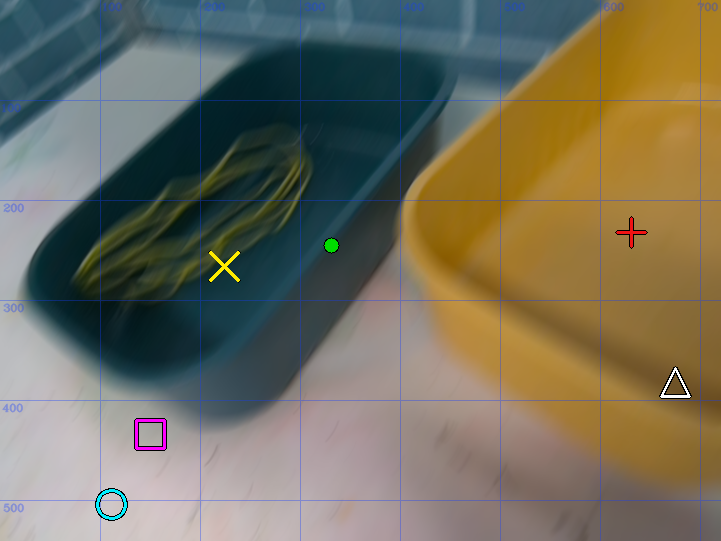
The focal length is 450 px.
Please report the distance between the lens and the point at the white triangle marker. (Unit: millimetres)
201 mm
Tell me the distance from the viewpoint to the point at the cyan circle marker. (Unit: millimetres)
200 mm
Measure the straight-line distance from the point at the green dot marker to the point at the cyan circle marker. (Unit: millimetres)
164 mm
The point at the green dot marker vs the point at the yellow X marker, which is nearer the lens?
the point at the green dot marker
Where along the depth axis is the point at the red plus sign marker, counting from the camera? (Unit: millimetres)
256 mm
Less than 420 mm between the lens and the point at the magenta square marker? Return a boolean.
true
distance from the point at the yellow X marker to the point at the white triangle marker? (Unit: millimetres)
242 mm
